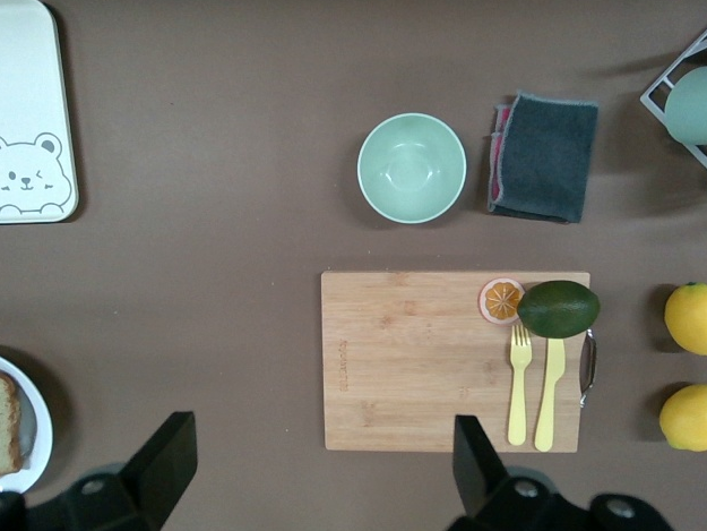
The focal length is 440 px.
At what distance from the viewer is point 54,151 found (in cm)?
55.7

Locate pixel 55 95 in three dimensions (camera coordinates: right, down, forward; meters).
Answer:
(-0.373, -0.213, 0.547)

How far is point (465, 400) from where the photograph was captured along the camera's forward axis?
0.558m

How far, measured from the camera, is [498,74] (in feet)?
1.695

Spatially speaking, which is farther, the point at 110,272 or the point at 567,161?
the point at 110,272

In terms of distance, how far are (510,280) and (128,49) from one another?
0.550 meters

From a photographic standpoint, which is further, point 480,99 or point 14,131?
point 14,131

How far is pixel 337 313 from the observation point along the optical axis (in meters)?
0.554

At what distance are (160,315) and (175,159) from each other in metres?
0.205

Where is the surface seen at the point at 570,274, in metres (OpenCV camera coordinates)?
(0.267, 0.011, 0.533)

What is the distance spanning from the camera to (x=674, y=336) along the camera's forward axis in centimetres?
52.2

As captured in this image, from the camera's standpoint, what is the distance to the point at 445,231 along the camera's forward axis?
54.5 cm

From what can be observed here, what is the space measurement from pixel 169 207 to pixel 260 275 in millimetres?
146

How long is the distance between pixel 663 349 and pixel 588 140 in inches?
11.11

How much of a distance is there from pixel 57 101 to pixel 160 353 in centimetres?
34.6

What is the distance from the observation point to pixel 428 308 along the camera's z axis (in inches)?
21.44

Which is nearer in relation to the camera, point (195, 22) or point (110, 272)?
point (195, 22)

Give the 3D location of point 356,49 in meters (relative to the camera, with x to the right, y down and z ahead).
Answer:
(0.004, -0.260, 0.523)

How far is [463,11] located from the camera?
51.1 cm

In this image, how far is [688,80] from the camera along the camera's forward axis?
434mm

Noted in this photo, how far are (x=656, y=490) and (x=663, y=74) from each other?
0.528 m
